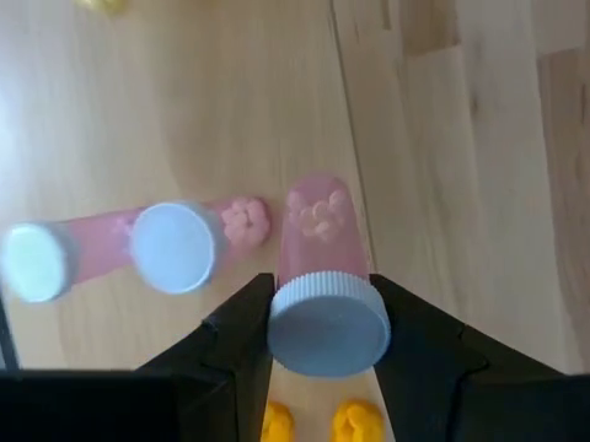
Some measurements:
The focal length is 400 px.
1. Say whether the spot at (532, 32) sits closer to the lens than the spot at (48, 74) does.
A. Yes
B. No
B.
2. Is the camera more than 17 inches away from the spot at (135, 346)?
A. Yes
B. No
B.
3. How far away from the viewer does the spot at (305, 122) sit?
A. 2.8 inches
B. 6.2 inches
B.
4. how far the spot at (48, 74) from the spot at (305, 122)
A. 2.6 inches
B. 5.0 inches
B.
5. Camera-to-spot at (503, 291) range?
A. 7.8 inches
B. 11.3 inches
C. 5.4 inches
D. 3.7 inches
B.
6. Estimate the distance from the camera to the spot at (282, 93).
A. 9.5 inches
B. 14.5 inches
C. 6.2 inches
C.
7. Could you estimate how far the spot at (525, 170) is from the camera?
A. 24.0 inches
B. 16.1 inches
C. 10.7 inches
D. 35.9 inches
C.
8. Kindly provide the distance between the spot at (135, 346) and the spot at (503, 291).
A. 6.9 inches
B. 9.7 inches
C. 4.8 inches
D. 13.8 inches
B.
